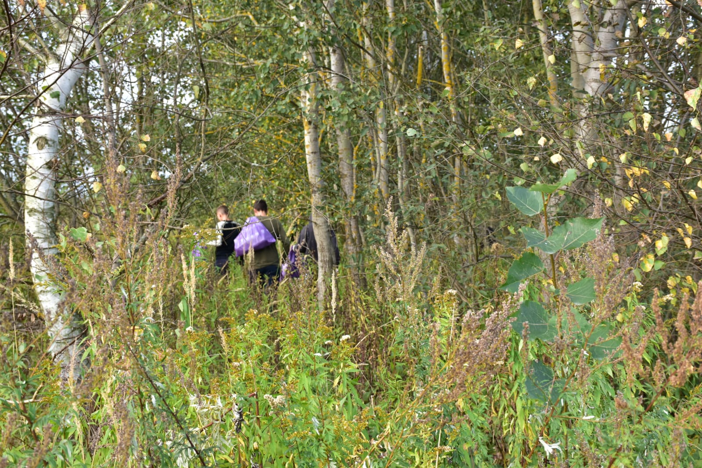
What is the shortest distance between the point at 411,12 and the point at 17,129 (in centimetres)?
419

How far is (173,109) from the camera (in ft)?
16.3

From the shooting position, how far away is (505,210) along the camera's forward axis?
5.74m

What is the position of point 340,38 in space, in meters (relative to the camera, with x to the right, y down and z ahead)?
(-0.09, -1.71, 4.97)

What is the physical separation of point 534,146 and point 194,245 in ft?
7.17

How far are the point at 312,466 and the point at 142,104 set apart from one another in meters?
4.19

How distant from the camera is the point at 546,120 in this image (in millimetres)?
3797

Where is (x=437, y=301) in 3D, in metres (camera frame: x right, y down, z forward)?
(0.44, 0.34, 2.91)

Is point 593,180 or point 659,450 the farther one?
point 593,180

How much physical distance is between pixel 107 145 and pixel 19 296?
1940 mm

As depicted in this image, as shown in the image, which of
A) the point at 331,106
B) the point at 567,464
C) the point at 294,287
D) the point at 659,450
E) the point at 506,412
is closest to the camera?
the point at 567,464

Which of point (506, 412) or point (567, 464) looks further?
point (506, 412)

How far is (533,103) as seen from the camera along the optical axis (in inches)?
146

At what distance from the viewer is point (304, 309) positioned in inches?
102

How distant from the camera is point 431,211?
18.1ft

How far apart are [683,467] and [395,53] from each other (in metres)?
5.25

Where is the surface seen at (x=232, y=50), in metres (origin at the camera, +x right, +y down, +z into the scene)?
(-1.49, -2.30, 7.12)

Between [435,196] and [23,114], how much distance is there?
3.20 meters

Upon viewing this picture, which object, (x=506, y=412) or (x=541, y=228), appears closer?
(x=506, y=412)

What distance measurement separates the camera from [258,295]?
459cm

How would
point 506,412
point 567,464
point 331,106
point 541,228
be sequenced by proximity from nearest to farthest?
point 567,464 < point 506,412 < point 541,228 < point 331,106

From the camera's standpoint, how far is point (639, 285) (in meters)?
3.28

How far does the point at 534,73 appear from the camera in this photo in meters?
6.75
